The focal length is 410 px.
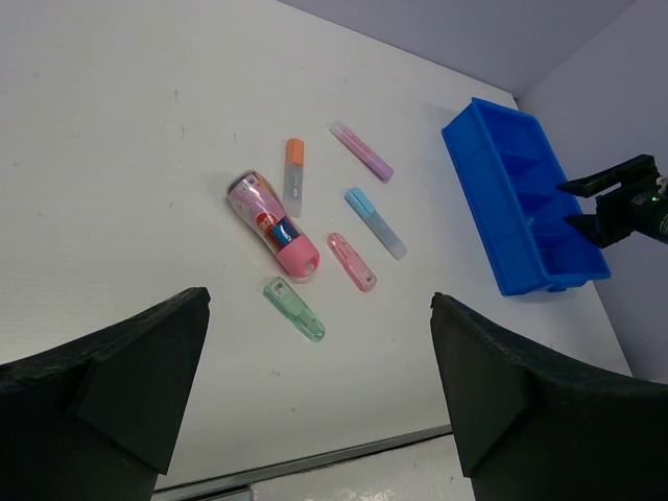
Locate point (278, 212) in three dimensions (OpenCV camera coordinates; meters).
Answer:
(-0.062, -0.046, 0.455)

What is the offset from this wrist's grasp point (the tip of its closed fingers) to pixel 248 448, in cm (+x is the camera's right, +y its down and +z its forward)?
(-7.3, 16.3, 22.9)

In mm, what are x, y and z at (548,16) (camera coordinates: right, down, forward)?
(431, -479, 815)

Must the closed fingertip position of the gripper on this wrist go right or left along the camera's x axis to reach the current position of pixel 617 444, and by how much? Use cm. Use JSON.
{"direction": "right", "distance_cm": 4.4}

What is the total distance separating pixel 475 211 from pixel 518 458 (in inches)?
26.36

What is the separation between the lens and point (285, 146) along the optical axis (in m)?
0.556

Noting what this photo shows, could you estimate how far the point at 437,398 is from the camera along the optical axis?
51.1 cm

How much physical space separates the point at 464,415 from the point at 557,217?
2.515ft

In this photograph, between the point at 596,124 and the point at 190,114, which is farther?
the point at 596,124

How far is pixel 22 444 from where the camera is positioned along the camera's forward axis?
63 mm

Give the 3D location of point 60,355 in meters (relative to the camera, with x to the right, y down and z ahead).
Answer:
(-0.058, 0.021, 0.085)

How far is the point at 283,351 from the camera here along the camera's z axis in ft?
1.425

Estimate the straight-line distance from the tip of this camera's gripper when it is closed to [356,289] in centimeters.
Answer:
37.0

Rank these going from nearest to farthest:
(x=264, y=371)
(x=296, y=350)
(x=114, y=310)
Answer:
(x=114, y=310) < (x=264, y=371) < (x=296, y=350)

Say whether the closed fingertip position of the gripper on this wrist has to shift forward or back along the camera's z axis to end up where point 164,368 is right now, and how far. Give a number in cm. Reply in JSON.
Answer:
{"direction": "back", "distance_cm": 3.6}

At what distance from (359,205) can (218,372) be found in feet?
0.952

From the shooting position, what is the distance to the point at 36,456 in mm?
66

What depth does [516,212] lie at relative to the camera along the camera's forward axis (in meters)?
0.633

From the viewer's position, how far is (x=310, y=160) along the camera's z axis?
570 millimetres

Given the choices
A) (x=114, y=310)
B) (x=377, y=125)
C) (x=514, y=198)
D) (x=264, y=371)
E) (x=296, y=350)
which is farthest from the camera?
(x=377, y=125)

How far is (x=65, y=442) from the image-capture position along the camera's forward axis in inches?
2.86

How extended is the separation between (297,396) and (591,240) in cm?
50.9

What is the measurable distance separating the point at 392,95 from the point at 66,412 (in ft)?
2.475

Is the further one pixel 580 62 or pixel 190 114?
pixel 580 62

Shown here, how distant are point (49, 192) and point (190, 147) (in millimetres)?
155

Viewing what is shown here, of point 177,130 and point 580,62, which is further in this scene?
point 580,62

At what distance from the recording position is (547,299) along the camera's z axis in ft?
2.359
